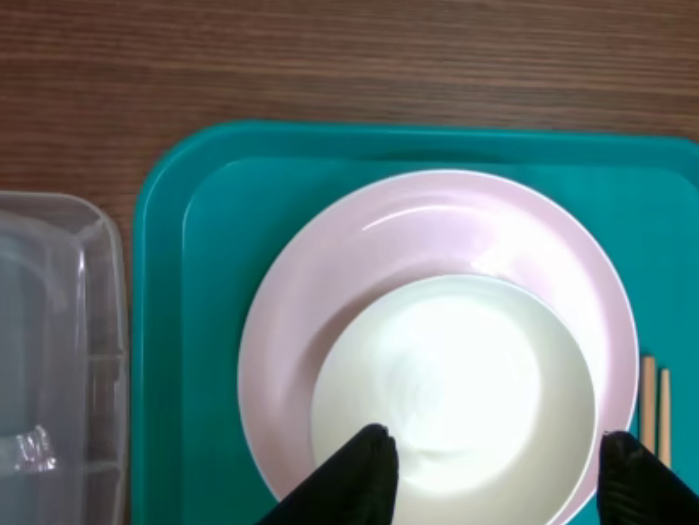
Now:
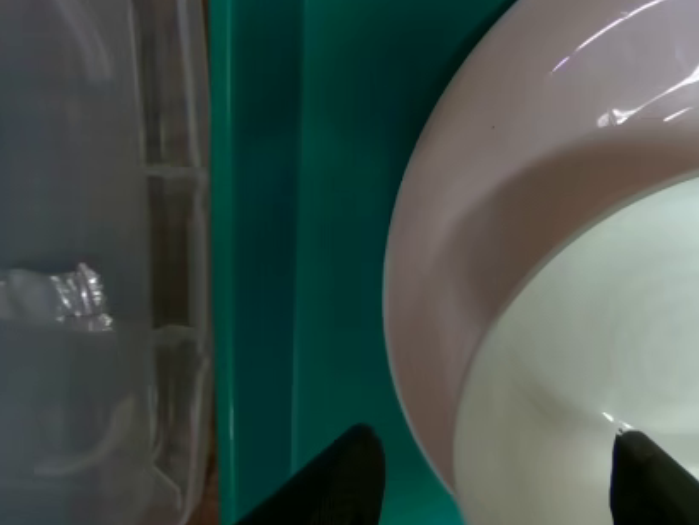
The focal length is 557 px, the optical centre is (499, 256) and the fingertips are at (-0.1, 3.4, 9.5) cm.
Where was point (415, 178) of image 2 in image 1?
[256, 340]
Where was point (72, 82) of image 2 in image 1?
[43, 315]
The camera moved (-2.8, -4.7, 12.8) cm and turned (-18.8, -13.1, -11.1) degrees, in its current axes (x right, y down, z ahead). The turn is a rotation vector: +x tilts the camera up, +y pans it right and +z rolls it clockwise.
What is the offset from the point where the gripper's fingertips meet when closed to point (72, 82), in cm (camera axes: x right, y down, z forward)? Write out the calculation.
Same point in image 1: (43, 315)
Lens distortion: small
Corrected for the turn = (43, 315) rotated by (18.8, 13.1, 11.1) degrees = (226, 65)
Shift in x = 226 − 72 = 154 px
Pixels from centre = 226 − 499 = -273 px
Depth = (focal length × move right − pixels from centre × move ahead) / shift = (557 × (-2.8) − (-273) × 12.8) / 154 = (-1559.6 − (-3494.4)) / 154 = 1934.8 / 154 = 12.6 cm
Right of the camera ≈ -9.8 cm
Down from the camera ≈ -4.0 cm
Offset = (right, down, depth) − fingertips = (-9.8, -4.0, 12.6) − (-0.1, 3.4, 9.5) = (-9.7, -7.4, 3.1) cm
Between the fingers? no
